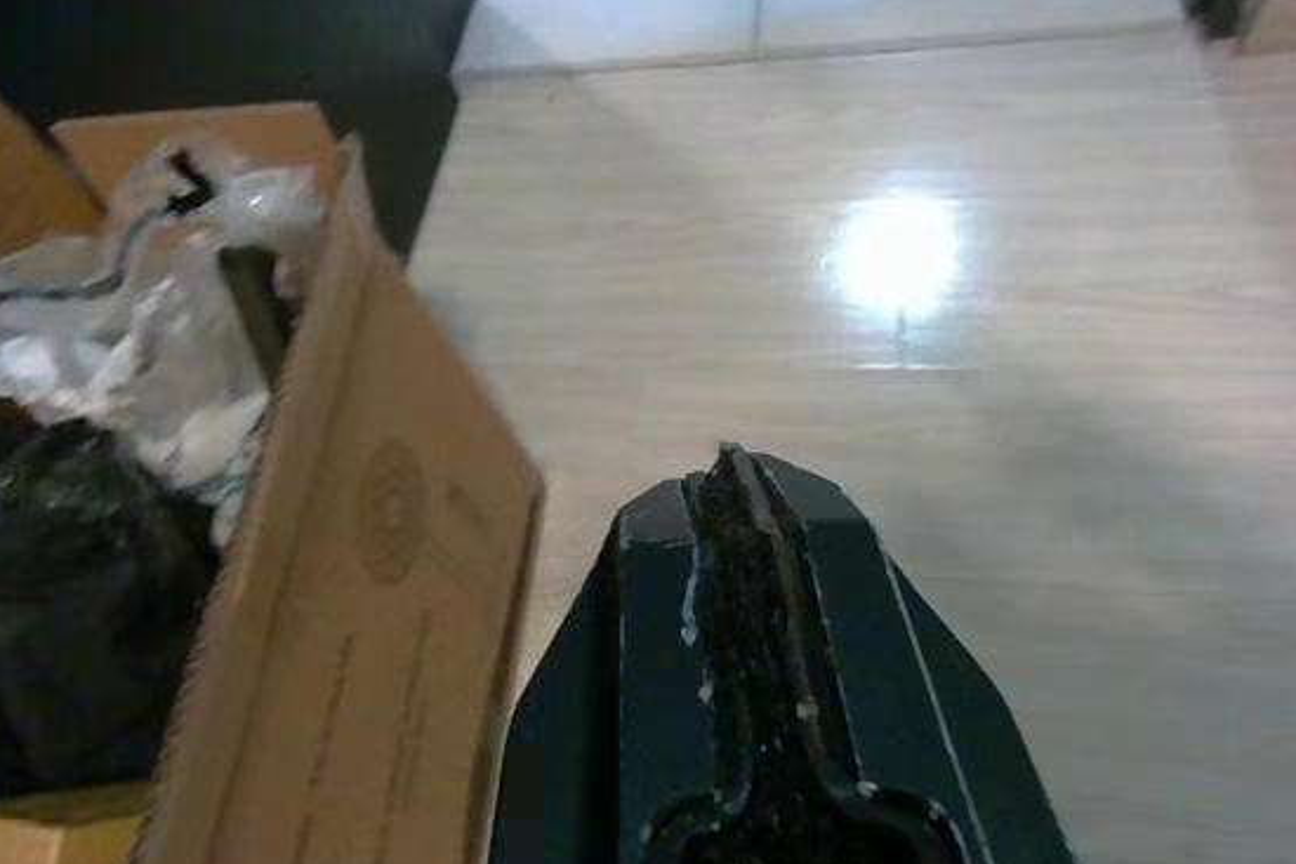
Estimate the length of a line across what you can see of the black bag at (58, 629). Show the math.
True span ≈ 13.9 cm
Endpoints: (21, 746), (117, 448)
Span in pixels = √((117 − 21)² + (746 − 448)²) = 313 px
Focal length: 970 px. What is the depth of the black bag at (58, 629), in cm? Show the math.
Distance = focal length × true span / span in pixels = 970 × 13.9 / 313 = 43.1 cm
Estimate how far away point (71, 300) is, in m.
0.43
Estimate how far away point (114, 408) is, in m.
0.45
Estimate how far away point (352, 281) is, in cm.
47.9
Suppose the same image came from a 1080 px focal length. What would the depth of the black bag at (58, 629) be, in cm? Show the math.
Distance = focal length × true span / span in pixels = 1080 × 13.9 / 313 = 48.0 cm
